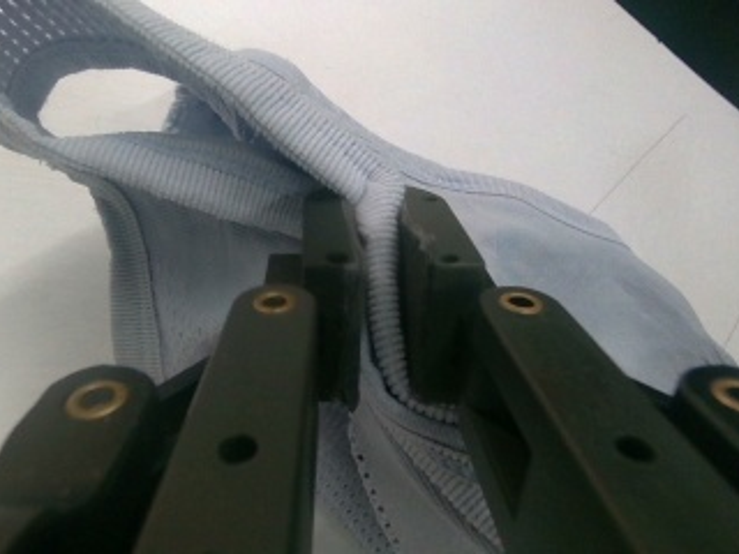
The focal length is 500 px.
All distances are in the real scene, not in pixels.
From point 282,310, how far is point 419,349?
0.026 meters

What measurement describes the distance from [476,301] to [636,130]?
301 millimetres

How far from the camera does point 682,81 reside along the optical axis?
0.374m

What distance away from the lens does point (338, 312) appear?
0.277ft

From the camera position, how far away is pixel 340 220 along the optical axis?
98 mm

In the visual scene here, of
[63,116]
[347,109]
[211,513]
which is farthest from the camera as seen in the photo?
[347,109]

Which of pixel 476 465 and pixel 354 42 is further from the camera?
pixel 354 42

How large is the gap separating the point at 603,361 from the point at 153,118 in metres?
0.190

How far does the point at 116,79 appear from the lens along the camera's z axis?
19.8 cm

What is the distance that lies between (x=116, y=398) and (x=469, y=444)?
5.5 centimetres

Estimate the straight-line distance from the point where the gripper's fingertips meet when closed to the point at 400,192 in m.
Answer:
0.017

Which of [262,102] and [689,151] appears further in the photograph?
[689,151]

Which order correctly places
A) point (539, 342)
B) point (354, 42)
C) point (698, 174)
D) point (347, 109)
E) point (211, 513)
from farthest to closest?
point (698, 174) > point (354, 42) > point (347, 109) > point (539, 342) > point (211, 513)

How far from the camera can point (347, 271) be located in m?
0.083

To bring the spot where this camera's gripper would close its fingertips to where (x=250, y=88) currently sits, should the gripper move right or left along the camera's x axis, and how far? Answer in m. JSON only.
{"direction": "left", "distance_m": 0.021}

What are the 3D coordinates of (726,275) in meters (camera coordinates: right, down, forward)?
(0.197, -0.001, 0.290)

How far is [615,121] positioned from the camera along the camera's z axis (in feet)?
1.052

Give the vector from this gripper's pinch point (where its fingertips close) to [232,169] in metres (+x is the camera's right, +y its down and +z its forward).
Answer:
(-0.028, -0.020, 0.004)

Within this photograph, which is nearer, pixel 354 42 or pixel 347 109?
pixel 347 109

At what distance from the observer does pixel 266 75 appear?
9.9cm

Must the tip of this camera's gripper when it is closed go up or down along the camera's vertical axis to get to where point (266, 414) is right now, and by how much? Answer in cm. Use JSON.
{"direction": "down", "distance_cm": 2.0}

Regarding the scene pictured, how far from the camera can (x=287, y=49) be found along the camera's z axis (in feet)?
0.797

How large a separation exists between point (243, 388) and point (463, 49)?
0.942 ft

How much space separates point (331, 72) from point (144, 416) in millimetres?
222

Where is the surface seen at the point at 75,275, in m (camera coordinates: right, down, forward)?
(-0.097, 0.000, 0.157)

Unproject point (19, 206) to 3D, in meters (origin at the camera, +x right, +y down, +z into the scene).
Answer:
(-0.118, -0.024, 0.160)

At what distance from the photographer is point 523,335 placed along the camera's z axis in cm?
7.3
